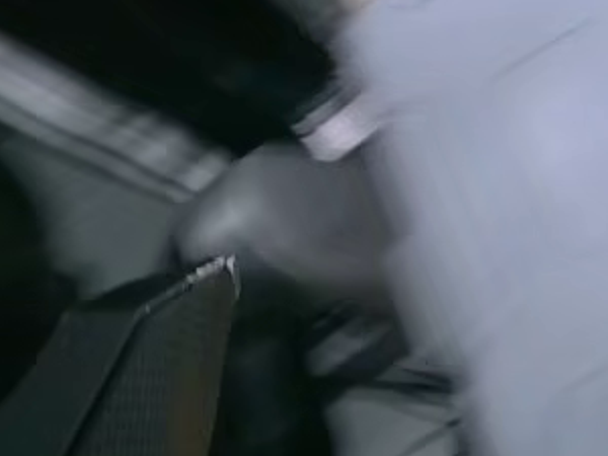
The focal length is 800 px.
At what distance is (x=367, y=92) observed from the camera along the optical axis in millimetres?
244

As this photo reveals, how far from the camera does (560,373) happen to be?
17.0 centimetres

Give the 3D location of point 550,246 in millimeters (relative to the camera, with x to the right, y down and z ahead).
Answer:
(57, 4, 182)

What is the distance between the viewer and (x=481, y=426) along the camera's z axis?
179 millimetres

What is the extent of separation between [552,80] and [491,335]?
0.068 m

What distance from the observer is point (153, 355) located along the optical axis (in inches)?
2.99

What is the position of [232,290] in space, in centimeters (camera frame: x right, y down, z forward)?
(-0.9, 0.8, 10.1)

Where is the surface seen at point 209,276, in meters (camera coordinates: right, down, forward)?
(-0.010, 0.005, 0.093)

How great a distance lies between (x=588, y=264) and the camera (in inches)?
6.86

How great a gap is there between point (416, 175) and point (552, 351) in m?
0.066

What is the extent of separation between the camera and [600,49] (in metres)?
0.194

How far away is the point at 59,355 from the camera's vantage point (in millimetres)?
72

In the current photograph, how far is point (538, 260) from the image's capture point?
18.3 cm

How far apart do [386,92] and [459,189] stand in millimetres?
47

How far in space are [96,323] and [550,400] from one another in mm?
121

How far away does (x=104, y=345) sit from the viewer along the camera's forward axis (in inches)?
2.85
